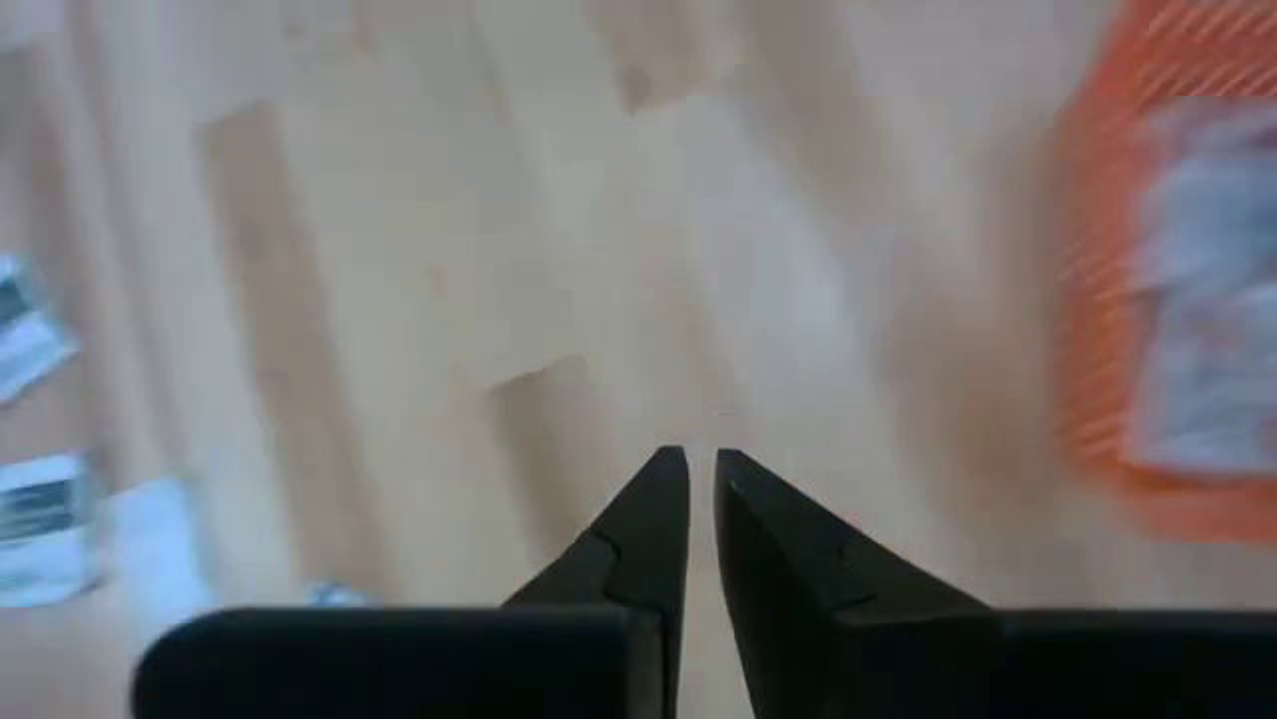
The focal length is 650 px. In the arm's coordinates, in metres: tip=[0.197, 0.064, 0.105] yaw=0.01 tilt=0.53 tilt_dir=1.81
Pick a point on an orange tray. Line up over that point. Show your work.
Orange tray: pixel (1178, 282)
Spot straight below the gripper: (715, 470)
Gap right in the picture ≈ 0.139 m
Gap up in the picture ≈ 0.057 m
Picture right, in the arm's axes = (cos(yaw), sin(yaw)) = (cos(0.01), sin(0.01)) = (1.000, 0.010)
Picture up, in the arm's axes = (-sin(yaw), cos(yaw)) = (-0.010, 1.000)
Move = gap right × picture right + gap up × picture up = 0.139 × (1.000, 0.010) + 0.057 × (-0.010, 1.000) = (0.138, 0.058) m
New position = tip + move = (0.197, 0.064) + (0.138, 0.058) = (0.335, 0.122) m
Distance to move = √(0.138² + 0.058²) = 0.150 m
Already lined up (within 0.02 m)? 0.150 ≥ 0.02, so no
